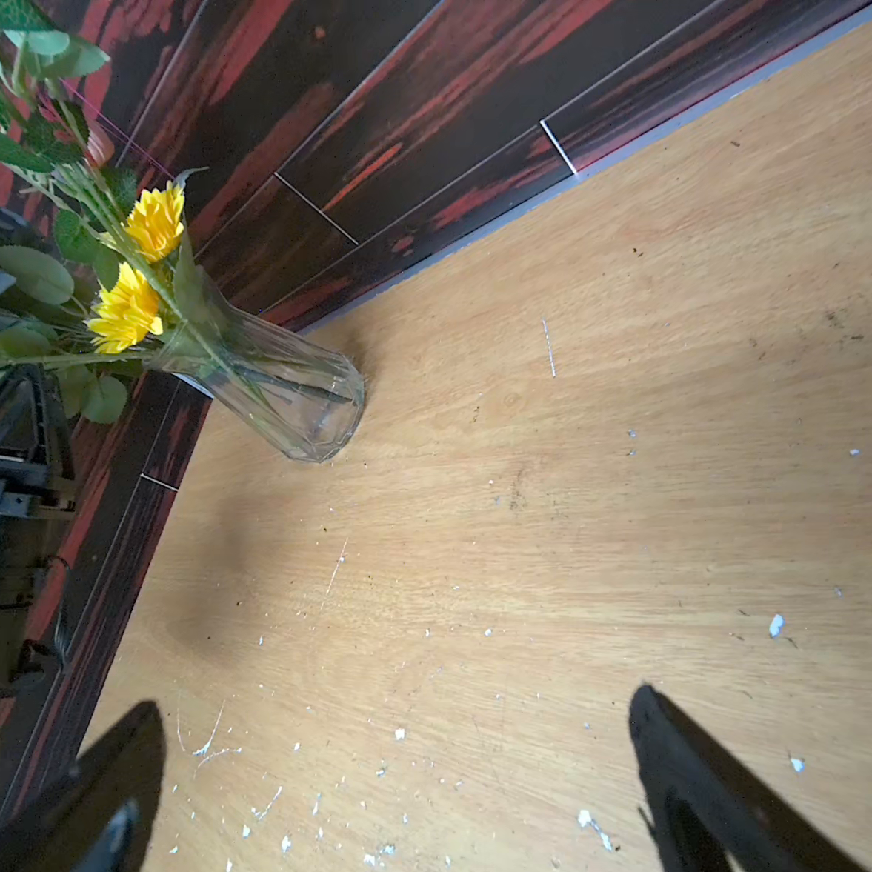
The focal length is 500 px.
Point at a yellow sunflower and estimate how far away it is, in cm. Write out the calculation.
Location: (129, 310)
Edge pixels: (86, 324), (155, 292)
Size in pixels = √((155 - 86)² + (324 - 292)²) = 76 px
Actual size ≈ 6.0 cm
Distance = focal length · actual size / size in pixels = 500 · 6.0 / 76 = 39.5 cm
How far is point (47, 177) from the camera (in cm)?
29.4
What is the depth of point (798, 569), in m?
0.20
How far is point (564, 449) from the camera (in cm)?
30.5
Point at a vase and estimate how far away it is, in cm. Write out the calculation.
Location: (292, 387)
Edge pixels: (174, 320), (354, 430)
Size in pixels = √((354 - 174)² + (430 - 320)²) = 211 px
Actual size ≈ 17.9 cm
Distance = focal length · actual size / size in pixels = 500 · 17.9 / 211 = 42.4 cm
